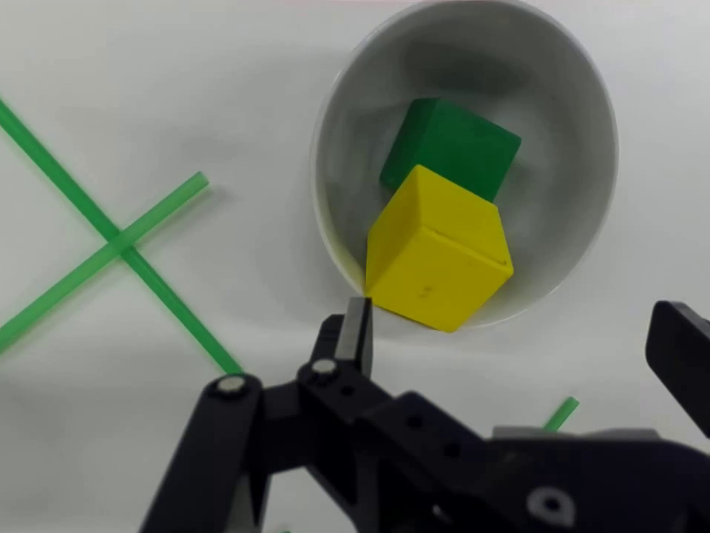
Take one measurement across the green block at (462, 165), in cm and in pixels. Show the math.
Physical span ≈ 6.6 cm
Opposite edges: (396, 135), (502, 183)
Apparent span = √((502 - 396)² + (183 - 135)²) = 116 px
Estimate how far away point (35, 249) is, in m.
0.27
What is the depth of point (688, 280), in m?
0.40
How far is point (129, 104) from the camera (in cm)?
26.0
